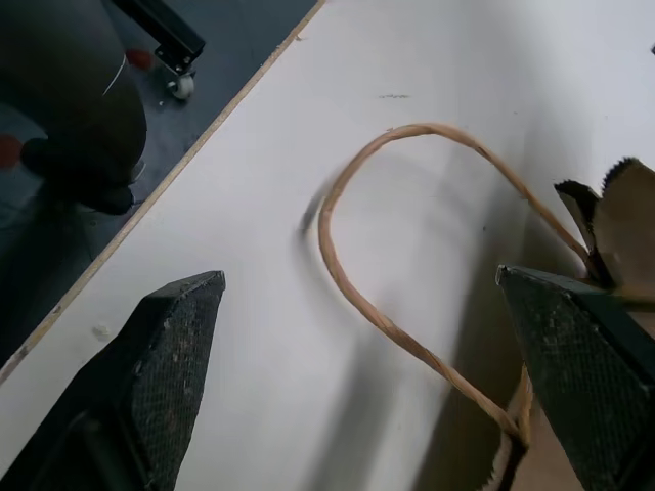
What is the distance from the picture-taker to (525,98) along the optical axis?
0.23 metres

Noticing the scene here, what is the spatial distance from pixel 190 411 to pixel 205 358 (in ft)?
0.04

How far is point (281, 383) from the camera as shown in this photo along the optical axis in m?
0.12

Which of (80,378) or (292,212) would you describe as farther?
(292,212)

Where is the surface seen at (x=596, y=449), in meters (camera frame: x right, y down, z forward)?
(0.046, 0.034, 0.067)

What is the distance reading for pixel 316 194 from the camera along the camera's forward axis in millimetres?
140

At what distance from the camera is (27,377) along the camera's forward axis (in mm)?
91

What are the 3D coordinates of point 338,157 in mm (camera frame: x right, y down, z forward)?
(6, -33, 148)

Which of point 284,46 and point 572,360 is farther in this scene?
point 284,46

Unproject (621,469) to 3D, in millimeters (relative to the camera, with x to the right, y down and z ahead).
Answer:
(47, 34, 63)

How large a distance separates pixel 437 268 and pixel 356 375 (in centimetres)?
5.7

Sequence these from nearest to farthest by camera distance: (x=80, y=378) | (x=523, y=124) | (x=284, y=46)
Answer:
(x=80, y=378) → (x=284, y=46) → (x=523, y=124)

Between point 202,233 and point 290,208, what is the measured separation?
3.0 centimetres

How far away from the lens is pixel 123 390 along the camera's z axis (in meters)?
0.06

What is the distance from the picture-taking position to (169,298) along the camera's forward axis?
0.08 metres

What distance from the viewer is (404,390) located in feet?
0.45

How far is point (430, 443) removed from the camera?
138mm

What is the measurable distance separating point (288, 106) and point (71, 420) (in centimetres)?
11.6

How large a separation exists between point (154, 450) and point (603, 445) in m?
0.07

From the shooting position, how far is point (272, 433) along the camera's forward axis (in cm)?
11.3

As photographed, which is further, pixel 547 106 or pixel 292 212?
pixel 547 106

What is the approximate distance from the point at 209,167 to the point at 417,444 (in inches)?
4.47

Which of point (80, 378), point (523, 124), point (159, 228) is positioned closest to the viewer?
point (80, 378)
